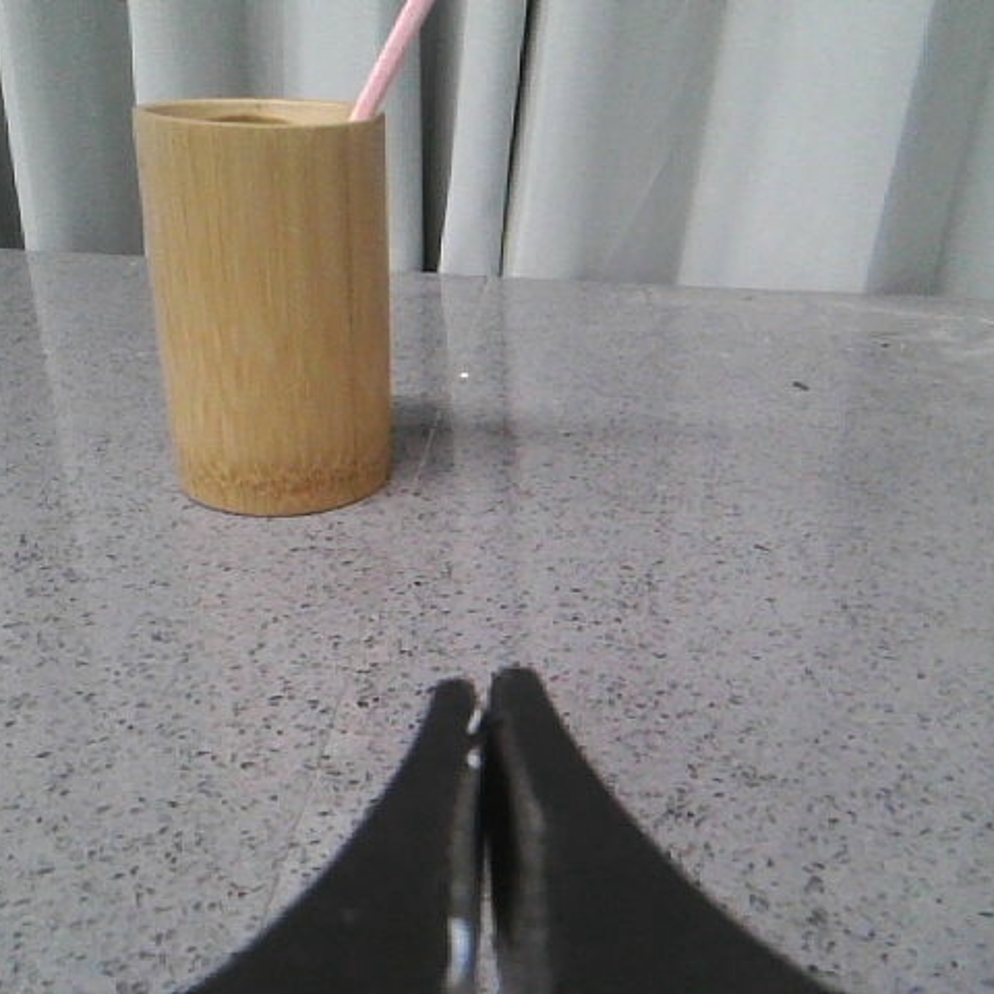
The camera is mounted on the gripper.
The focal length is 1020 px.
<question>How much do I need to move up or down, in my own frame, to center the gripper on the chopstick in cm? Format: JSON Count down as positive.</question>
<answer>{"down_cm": -8.1}</answer>
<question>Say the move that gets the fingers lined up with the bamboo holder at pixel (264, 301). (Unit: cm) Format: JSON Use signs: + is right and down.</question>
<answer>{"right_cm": -7.2, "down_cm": -1.0}</answer>
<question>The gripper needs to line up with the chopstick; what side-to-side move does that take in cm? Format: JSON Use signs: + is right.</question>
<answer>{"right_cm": -3.0}</answer>
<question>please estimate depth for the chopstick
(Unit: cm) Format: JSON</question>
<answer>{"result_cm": 31.9}</answer>
